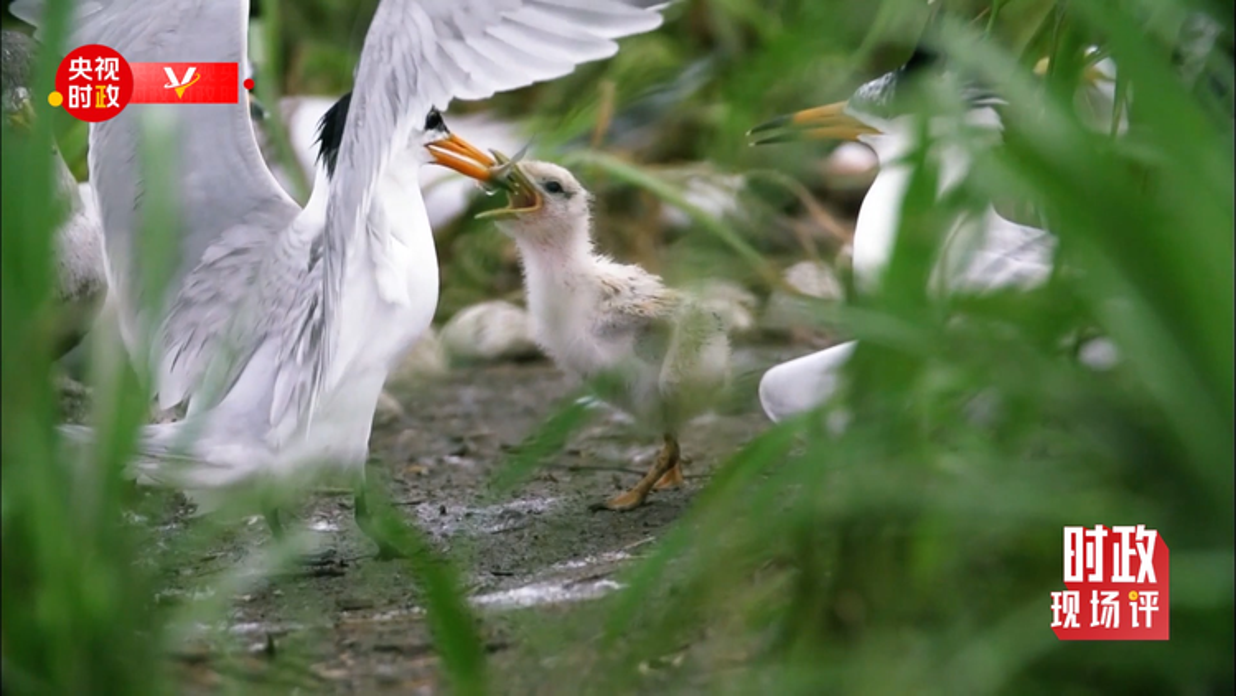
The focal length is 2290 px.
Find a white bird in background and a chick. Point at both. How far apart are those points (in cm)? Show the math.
White bird in background: pixel (880, 210), depth ≈ 111.2 cm
Chick: pixel (612, 319), depth ≈ 119.4 cm
Difference across the image ≈ 14.1 cm
Depth difference = 119.4 - 111.2 = 8.2 cm
Distance = sqrt(difference across the image^2 + depth difference^2) = sqrt(14.1^2 + 8.2^2) = 16.3 cm
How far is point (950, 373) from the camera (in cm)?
85.9
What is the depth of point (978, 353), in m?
0.859
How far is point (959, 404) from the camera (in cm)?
89.3
